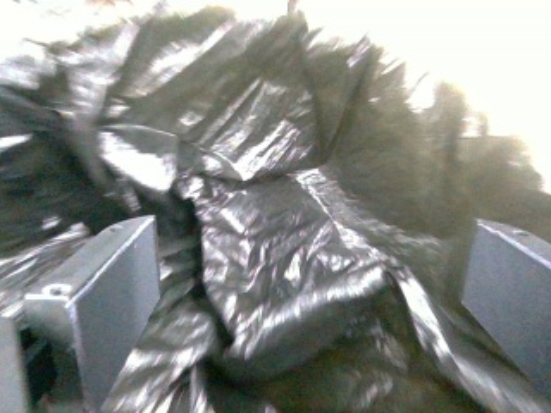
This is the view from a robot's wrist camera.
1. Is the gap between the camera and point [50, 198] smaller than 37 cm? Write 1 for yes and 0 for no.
1
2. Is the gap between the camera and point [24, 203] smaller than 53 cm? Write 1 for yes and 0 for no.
1
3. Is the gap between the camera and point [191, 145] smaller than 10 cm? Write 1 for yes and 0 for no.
0
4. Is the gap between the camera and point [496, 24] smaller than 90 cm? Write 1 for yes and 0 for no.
1
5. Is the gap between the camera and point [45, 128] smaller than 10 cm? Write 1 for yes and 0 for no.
0
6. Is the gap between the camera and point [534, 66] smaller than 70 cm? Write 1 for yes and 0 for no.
1
